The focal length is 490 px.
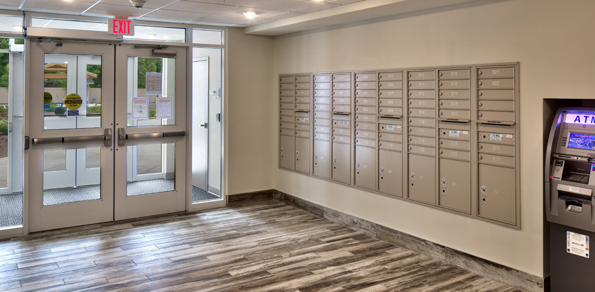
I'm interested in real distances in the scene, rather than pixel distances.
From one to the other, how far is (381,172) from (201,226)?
2105 millimetres

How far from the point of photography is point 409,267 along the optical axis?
14.0 ft

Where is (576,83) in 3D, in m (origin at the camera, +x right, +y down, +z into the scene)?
(1.94, -0.44, 3.40)

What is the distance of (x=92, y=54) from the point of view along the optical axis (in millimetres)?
5471

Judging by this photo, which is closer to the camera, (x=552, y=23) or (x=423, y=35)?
(x=552, y=23)

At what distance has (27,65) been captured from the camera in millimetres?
5127

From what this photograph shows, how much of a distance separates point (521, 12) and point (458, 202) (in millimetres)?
1629

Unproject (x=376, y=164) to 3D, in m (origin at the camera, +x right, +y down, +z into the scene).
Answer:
(0.83, 0.19, 5.11)

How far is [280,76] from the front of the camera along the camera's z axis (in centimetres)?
658

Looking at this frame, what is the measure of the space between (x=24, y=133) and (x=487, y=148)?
4575mm

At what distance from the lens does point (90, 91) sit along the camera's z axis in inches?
217

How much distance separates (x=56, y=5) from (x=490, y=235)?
4.54 metres

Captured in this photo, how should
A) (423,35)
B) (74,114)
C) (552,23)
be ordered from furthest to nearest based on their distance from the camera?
(74,114)
(423,35)
(552,23)

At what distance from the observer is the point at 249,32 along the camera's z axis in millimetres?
6318

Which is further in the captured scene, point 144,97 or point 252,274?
point 144,97

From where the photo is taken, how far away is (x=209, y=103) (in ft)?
22.1

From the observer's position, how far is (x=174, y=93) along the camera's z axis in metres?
6.02

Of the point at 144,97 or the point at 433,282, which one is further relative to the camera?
the point at 144,97

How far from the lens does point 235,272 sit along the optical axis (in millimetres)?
4130

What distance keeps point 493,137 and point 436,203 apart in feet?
2.83

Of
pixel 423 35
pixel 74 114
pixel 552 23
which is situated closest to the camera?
pixel 552 23

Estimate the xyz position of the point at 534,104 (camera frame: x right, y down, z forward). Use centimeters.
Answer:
(177, -31, 365)

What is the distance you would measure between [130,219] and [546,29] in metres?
4.71
